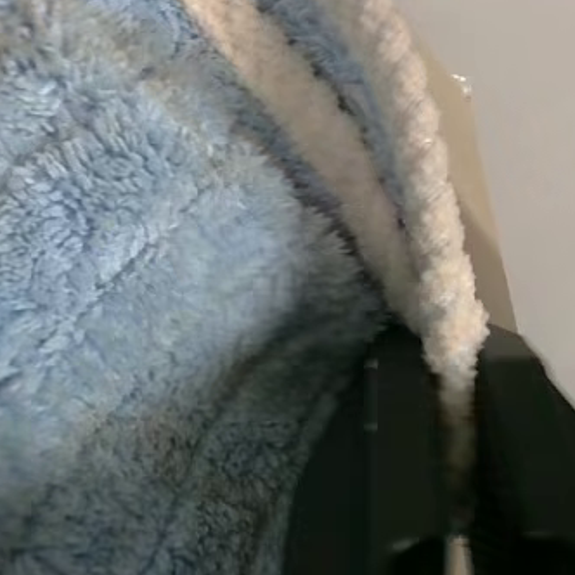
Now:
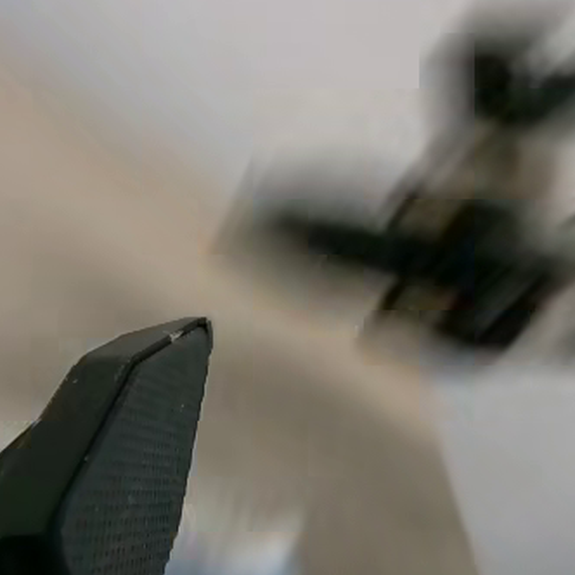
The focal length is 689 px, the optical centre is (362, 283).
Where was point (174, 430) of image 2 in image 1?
on the gripper
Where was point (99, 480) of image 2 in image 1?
on the gripper
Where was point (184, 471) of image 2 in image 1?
on the gripper
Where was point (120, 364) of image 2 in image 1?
on the gripper
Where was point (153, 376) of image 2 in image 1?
on the gripper
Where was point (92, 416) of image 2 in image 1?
on the gripper
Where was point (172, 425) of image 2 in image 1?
on the gripper
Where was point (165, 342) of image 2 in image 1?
on the gripper
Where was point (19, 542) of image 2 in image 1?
on the gripper
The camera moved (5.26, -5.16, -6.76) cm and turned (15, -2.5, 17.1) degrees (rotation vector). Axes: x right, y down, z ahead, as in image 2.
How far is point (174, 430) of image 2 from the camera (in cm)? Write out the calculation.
Same point in image 1: it moves with the camera, so can't triangulate
Depth ≈ 8.9 cm
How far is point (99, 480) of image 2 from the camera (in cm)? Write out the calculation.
Same point in image 1: it moves with the camera, so can't triangulate
Depth ≈ 6.5 cm
